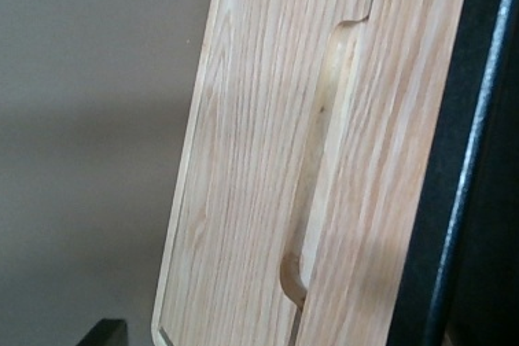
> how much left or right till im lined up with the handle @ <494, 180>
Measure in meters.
0.057 m right
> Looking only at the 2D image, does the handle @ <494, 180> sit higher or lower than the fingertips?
Higher
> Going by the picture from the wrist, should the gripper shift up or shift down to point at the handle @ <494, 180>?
Up
